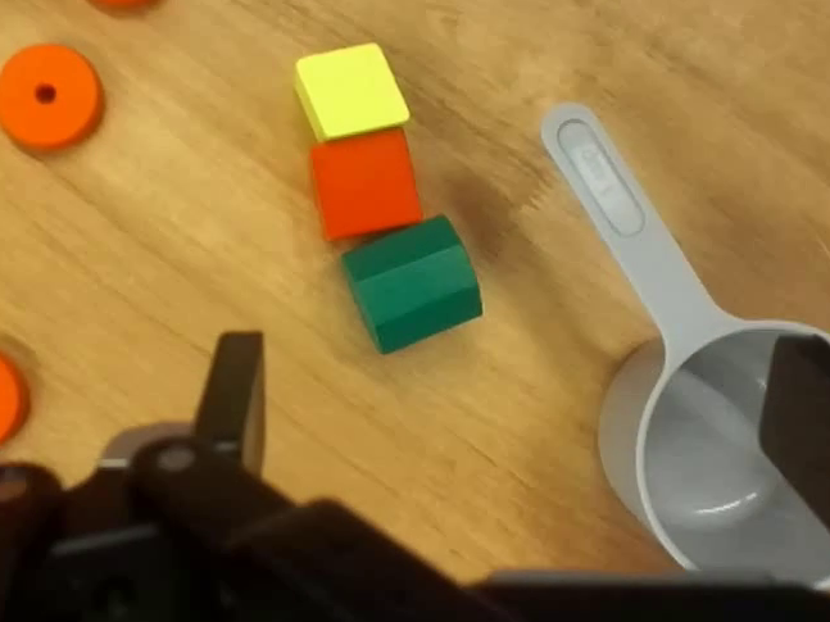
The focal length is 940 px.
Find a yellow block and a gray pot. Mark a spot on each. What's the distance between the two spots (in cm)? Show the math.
Yellow block: at (352, 94), depth ≈ 31.0 cm
Gray pot: at (713, 470), depth ≈ 34.5 cm
Offset across the image ≈ 18.7 cm
Depth offset = 34.5 - 31.0 = 3.5 cm
Distance = √(offset across the image² + depth offset²) = √(18.7² + 3.5²) = 19.0 cm
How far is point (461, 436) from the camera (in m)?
0.34
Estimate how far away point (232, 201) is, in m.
0.34
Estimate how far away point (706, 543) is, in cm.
32.7
